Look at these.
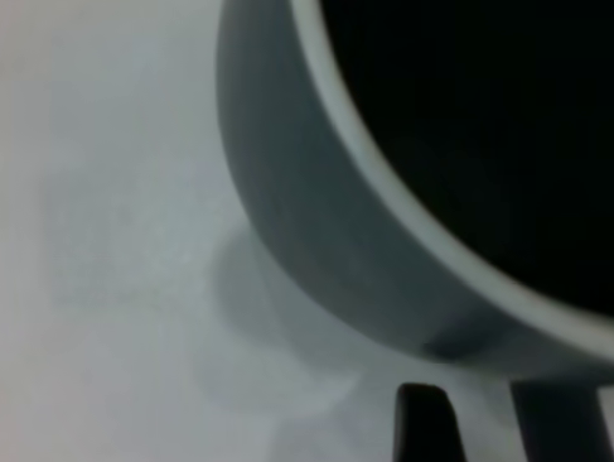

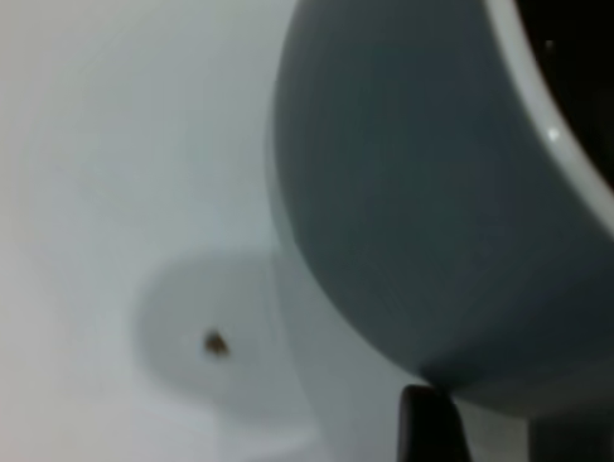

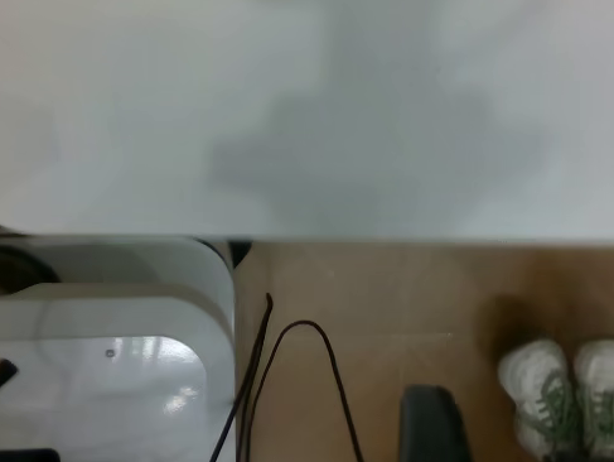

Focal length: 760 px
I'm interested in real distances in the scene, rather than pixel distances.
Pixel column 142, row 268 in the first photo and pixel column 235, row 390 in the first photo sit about 3.2 centimeters from each other.
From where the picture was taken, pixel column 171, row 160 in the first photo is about 16.0 centimeters away.
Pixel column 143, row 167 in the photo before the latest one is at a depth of 15.1 centimeters.
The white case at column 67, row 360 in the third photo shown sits 51.0 centimeters from the camera.
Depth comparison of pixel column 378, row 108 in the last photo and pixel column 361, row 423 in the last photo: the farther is pixel column 361, row 423 in the last photo.
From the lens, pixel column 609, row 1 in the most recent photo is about 35.9 centimeters away.
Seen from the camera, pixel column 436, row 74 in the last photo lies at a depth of 36.1 centimeters.
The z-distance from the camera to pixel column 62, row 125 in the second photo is 14.9 centimeters.
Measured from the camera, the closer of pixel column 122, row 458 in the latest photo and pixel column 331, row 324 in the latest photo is pixel column 122, row 458 in the latest photo.
